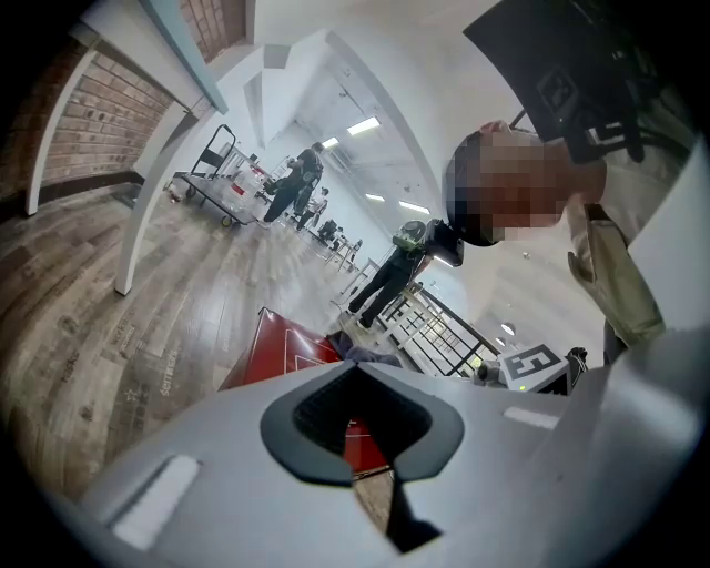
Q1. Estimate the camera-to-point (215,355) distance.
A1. 0.54 meters

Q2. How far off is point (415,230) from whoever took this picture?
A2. 1.83 meters

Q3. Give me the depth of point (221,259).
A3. 1.05 meters

